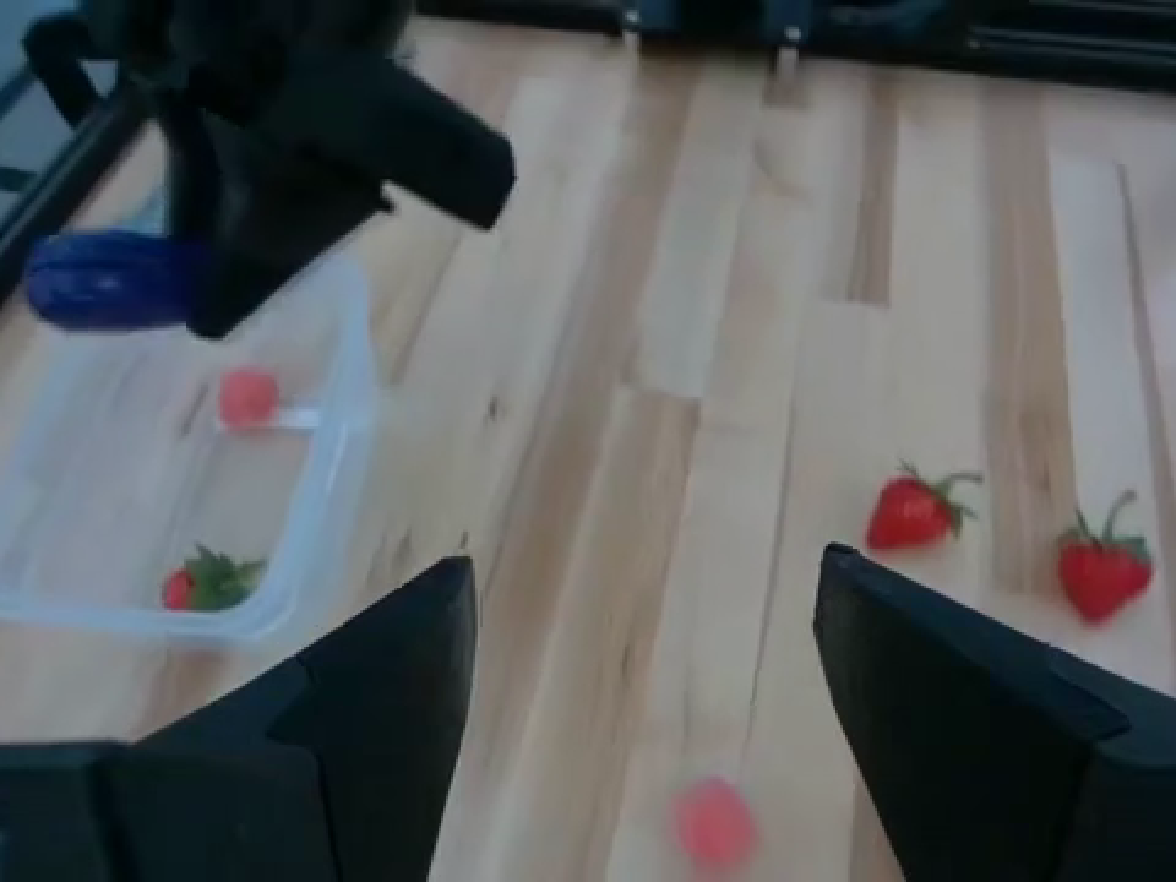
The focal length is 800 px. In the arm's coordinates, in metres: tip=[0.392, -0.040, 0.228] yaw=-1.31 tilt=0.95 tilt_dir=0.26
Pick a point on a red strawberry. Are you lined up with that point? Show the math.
Red strawberry: at (1106, 562)
Going straight down, the gripper lands at: (597, 847)
Error right in the picture ≈ 0.209 m
Error up in the picture ≈ 0.097 m
Picture right, in the arm's axes = (cos(yaw), sin(yaw)) = (cos(-1.31), sin(-1.31)) = (0.258, -0.966)
Picture up, in the arm's axes = (-sin(yaw), cos(yaw)) = (0.966, 0.258)
Move = error right · picture right + error up · picture up = 0.209 · (0.258, -0.966) + 0.097 · (0.966, 0.258) = (0.148, -0.177) m
Goal = tip + move = (0.392, -0.040) + (0.148, -0.177) = (0.540, -0.217) m
Distance to move = √(0.148² + (-0.177)²) = 0.231 m
Lined up (within 0.02 m)? 0.231 ≥ 0.02, so no
